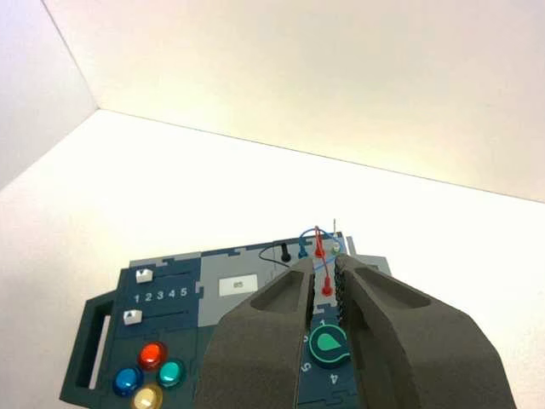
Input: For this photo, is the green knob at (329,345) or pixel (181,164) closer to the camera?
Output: The green knob at (329,345).
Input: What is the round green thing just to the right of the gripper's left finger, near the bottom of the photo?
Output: A dial knob with a pointer
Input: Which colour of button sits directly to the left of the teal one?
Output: The blue button
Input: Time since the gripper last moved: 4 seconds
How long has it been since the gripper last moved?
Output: 4 seconds
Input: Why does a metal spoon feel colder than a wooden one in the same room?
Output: Metal conducts heat away from your hand faster than wood does, so it feels colder.
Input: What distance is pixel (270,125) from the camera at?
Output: 0.722 m.
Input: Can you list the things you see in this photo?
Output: I can see a dark board with coloured buttons, white sliders, a green dial, wires and plugs, plus a dark gripper and plain pale walls.
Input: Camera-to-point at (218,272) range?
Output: 0.468 m.
